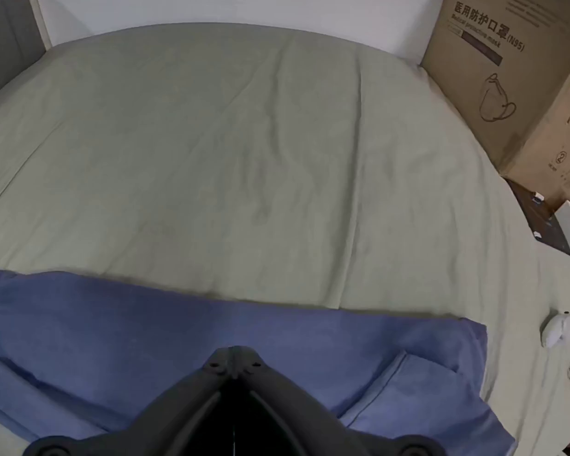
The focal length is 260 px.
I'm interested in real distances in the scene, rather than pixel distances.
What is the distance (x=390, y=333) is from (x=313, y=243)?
0.12m

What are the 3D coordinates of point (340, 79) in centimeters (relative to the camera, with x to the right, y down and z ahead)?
(13.4, -32.6, 52.1)

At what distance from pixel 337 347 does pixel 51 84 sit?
2.603 feet

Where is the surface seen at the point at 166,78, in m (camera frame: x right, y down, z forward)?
(-0.219, -0.303, 0.427)

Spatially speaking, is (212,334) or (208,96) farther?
(208,96)

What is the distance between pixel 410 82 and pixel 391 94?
0.17m

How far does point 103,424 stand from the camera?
0.13m

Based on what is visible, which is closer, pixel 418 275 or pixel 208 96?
pixel 418 275

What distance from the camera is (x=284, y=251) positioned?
262mm

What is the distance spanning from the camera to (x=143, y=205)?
0.26 meters

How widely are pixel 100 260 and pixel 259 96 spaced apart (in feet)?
1.19

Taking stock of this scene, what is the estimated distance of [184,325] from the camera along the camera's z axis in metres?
0.20

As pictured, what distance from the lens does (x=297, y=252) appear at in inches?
10.39

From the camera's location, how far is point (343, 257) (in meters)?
0.27

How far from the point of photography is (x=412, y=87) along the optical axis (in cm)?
60.6

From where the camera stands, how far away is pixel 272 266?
0.822ft

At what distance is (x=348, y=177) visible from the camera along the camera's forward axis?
340mm

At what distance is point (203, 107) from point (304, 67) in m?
0.29

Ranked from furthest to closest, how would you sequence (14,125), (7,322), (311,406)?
(14,125)
(7,322)
(311,406)

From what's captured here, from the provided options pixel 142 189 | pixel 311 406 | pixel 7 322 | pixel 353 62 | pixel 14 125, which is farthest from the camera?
pixel 353 62

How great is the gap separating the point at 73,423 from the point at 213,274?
0.19m

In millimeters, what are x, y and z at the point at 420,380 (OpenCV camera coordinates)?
(133, 135, 199)

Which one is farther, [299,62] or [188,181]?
[299,62]
